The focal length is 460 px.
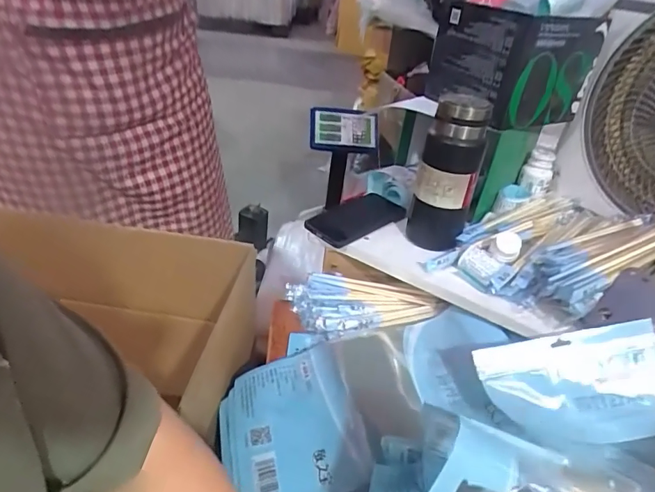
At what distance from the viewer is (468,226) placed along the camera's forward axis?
67.7cm

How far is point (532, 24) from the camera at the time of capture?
56.9cm

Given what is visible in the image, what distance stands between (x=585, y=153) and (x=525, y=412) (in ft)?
1.593

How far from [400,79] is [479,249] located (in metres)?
1.013

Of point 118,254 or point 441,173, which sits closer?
point 441,173

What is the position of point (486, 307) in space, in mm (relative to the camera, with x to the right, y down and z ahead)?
(204, 79, 588)

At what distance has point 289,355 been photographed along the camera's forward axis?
641mm

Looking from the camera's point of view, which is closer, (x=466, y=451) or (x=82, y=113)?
(x=466, y=451)

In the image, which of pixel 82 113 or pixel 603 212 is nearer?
pixel 82 113

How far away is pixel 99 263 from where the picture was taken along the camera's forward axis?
29.54 inches

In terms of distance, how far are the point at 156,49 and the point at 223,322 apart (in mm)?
427

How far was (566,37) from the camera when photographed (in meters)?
0.602

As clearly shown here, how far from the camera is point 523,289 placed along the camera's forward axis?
0.589 m

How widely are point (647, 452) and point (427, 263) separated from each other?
0.319 metres

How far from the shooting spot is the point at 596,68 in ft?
2.256

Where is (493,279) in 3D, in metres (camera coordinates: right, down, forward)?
(0.213, 0.043, 0.588)

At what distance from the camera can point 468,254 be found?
61.8cm

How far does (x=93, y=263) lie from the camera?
2.458 ft

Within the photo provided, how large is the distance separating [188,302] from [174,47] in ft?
1.315

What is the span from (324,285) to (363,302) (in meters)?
0.064

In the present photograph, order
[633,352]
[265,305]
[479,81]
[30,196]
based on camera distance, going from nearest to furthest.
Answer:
[633,352], [479,81], [30,196], [265,305]

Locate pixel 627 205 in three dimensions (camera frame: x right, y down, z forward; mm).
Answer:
(478, -64, 729)

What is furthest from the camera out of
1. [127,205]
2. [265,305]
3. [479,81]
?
[265,305]
